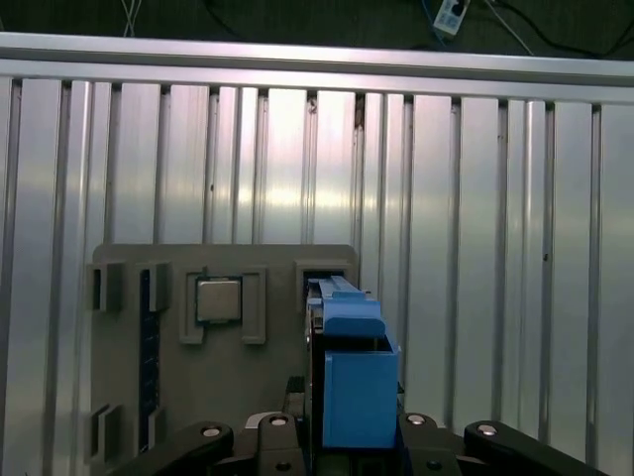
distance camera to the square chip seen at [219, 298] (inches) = 11.8
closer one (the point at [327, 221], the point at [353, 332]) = point at [353, 332]
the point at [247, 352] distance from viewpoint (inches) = 12.0
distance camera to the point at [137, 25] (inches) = 45.6
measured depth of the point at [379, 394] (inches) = 4.4
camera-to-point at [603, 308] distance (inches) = 12.7
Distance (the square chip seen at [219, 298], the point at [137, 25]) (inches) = 46.9
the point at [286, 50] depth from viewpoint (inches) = 12.6
